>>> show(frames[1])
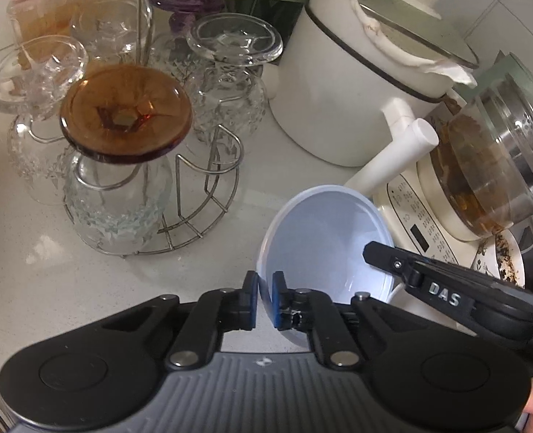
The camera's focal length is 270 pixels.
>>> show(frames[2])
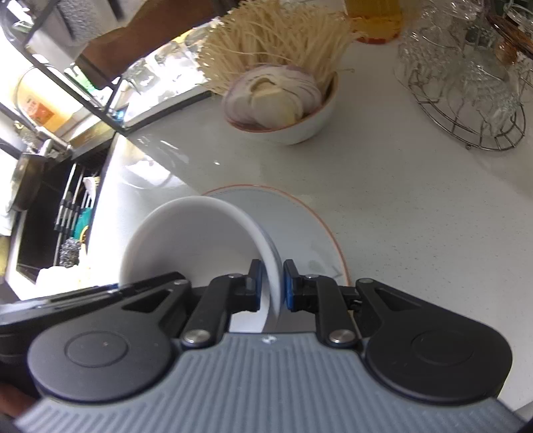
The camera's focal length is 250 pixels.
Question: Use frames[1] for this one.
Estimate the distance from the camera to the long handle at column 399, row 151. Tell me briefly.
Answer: I'd estimate 19.2 cm.

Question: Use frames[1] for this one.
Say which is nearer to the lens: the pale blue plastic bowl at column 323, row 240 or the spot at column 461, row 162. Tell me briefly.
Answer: That's the pale blue plastic bowl at column 323, row 240.

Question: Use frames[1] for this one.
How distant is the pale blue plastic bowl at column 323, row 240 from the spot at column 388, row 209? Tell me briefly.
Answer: About 9.6 cm.

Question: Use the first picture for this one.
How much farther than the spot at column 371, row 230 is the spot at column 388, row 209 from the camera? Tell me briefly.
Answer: Roughly 5.1 cm.

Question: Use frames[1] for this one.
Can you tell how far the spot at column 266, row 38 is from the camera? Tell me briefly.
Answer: 15.0 cm, roughly.

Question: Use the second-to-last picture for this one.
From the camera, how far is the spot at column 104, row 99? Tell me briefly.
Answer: Roughly 9.1 cm from the viewpoint.

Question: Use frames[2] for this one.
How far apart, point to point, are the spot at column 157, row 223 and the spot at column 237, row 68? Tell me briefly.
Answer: It comes to 15.7 cm.

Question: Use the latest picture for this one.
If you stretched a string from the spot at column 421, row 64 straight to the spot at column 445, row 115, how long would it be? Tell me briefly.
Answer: Around 7.0 cm.

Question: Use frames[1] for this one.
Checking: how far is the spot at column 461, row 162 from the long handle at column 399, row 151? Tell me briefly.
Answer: Somewhere around 11.2 cm.

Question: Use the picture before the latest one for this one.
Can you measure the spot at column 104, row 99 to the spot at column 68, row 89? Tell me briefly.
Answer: Just about 2.5 cm.

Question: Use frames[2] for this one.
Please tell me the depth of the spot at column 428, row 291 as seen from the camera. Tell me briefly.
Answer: It's 16.7 cm away.

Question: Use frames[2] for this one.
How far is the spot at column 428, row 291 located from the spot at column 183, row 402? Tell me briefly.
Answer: Roughly 20.3 cm.

